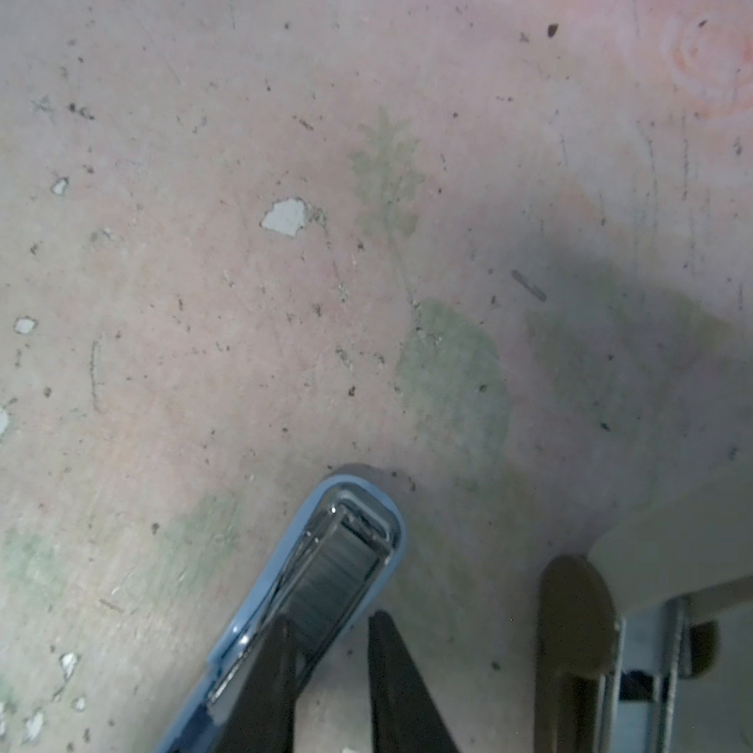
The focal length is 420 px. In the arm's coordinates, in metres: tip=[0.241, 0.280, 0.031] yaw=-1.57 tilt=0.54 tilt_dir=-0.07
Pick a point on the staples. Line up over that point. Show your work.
Staples: pixel (332, 580)
Spot straight below the gripper: (318, 604)
Gap right in the image ≈ 0.004 m
Gap up in the image ≈ 0.006 m
Image right, in the arm's axes = (cos(yaw), sin(yaw)) = (cos(-1.57), sin(-1.57)) = (0.001, -1.000)
Image up, in the arm's axes = (-sin(yaw), cos(yaw)) = (1.000, 0.001)
Move = gap right · image right + gap up · image up = 0.004 · (0.001, -1.000) + 0.006 · (1.000, 0.001) = (0.006, -0.004) m
Goal = tip + move = (0.241, 0.280) + (0.006, -0.004) = (0.247, 0.276) m
Length of the move = √(0.006² + (-0.004)²) = 0.007 m
Lined up to begin with (within 0.02 m)? 0.007 < 0.02, so yes
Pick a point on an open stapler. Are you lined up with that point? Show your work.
Open stapler: pixel (349, 521)
Spot straight below the gripper: (318, 604)
Gap right in the image ≈ 0.008 m
Gap up in the image ≈ 0.020 m
Image right, in the arm's axes = (cos(yaw), sin(yaw)) = (cos(-1.57), sin(-1.57)) = (0.001, -1.000)
Image up, in the arm's axes = (-sin(yaw), cos(yaw)) = (1.000, 0.001)
Move = gap right · image right + gap up · image up = 0.008 · (0.001, -1.000) + 0.020 · (1.000, 0.001) = (0.020, -0.008) m
Goal = tip + move = (0.241, 0.280) + (0.020, -0.008) = (0.261, 0.272) m
Length of the move = √(0.020² + (-0.008)²) = 0.022 m
Lined up (within 0.02 m)? 0.022 ≥ 0.02, so no
